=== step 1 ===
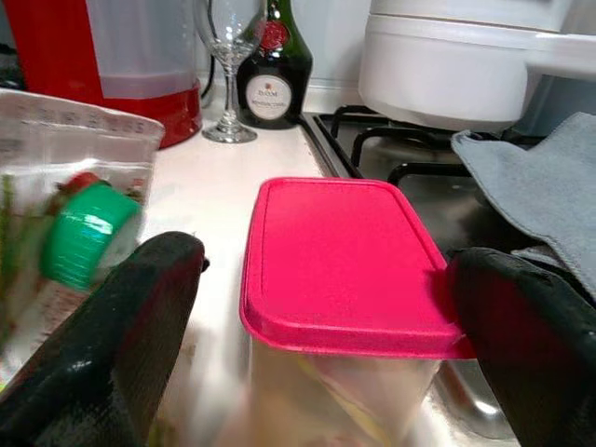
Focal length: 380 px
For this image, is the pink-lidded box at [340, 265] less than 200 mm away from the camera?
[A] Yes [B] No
[A] Yes
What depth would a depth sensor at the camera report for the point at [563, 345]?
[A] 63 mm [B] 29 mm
[A] 63 mm
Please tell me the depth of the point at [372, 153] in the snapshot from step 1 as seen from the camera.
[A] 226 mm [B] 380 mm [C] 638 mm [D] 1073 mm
[B] 380 mm
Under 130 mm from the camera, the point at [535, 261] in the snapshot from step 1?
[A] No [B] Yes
[A] No
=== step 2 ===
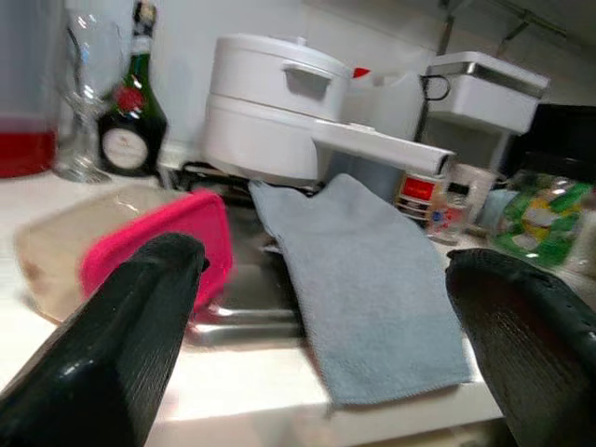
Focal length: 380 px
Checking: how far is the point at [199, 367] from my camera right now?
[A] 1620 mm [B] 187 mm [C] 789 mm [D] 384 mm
[B] 187 mm
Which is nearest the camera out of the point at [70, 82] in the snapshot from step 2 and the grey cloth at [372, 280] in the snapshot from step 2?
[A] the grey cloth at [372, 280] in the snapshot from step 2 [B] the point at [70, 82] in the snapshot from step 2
[A] the grey cloth at [372, 280] in the snapshot from step 2
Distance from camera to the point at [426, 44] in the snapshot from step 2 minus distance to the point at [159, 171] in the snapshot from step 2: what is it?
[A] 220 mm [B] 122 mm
[A] 220 mm
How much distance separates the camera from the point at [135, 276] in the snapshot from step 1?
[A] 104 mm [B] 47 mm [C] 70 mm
[C] 70 mm
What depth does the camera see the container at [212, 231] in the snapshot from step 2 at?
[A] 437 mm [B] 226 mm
[B] 226 mm
